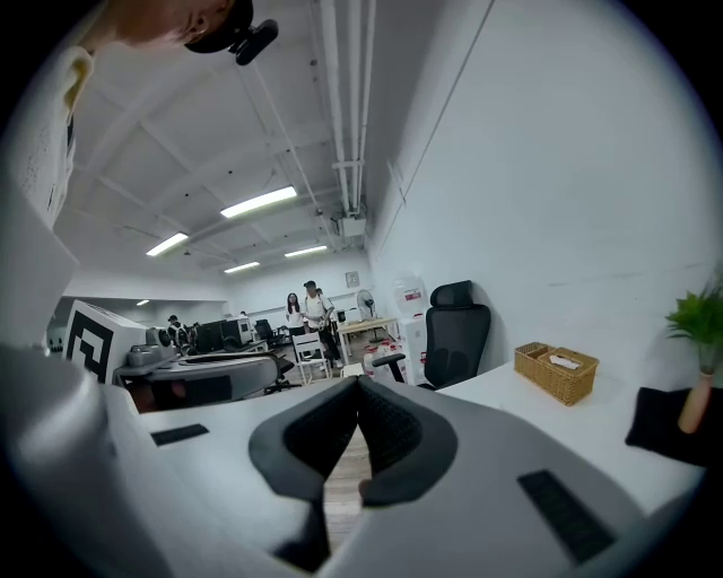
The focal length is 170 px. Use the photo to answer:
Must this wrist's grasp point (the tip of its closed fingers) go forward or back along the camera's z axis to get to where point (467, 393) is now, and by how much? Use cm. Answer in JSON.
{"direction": "forward", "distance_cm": 37.6}

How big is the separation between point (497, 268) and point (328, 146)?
2.793 metres

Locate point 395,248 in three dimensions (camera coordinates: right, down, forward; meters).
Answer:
(0.509, -0.642, 2.368)

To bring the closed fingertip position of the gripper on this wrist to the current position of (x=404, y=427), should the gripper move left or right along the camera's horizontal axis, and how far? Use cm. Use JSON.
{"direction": "right", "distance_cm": 2.6}

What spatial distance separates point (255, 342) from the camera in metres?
2.699

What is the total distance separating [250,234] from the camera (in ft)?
12.174

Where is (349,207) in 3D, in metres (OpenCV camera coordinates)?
(-0.186, -1.511, 2.779)

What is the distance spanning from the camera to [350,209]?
286.2 cm

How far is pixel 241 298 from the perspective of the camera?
15.674 feet

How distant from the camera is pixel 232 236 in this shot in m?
3.532

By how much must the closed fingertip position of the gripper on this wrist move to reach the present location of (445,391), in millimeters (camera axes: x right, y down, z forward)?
(319, 304, 430)

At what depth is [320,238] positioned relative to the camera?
4535 mm

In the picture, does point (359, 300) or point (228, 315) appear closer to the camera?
point (359, 300)

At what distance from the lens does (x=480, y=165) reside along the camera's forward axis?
0.600 metres

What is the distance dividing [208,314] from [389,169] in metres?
6.062

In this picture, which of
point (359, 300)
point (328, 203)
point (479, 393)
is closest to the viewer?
point (479, 393)

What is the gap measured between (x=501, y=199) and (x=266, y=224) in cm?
421.7

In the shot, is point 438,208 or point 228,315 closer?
point 438,208

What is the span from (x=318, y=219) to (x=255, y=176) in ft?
5.850

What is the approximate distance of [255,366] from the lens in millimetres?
117

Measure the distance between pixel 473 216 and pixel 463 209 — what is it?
0.094m

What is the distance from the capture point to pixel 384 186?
85.71 inches

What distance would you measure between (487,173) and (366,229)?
3.862 meters

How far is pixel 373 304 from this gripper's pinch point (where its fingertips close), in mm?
4150

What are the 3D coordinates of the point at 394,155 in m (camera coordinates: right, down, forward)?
(0.376, -1.514, 1.543)

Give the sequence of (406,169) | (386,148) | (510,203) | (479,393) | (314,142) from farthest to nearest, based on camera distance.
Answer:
(314,142) > (386,148) > (406,169) > (510,203) > (479,393)
